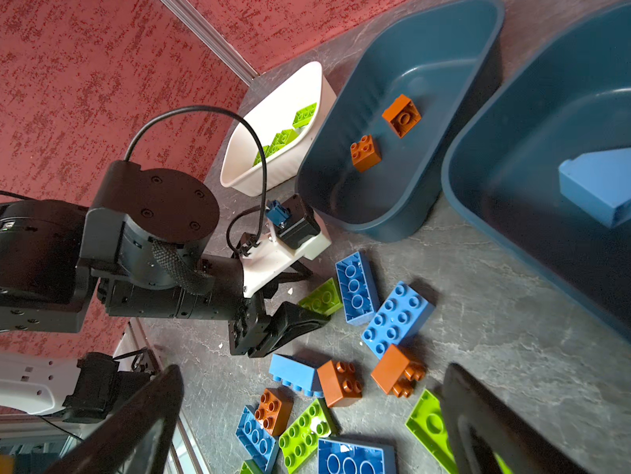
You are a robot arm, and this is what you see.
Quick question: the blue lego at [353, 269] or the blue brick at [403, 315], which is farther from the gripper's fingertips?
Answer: the blue lego
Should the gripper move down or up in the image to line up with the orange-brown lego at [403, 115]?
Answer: up
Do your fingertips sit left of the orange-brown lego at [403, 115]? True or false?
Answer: true
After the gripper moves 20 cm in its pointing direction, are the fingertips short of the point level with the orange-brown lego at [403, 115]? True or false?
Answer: true
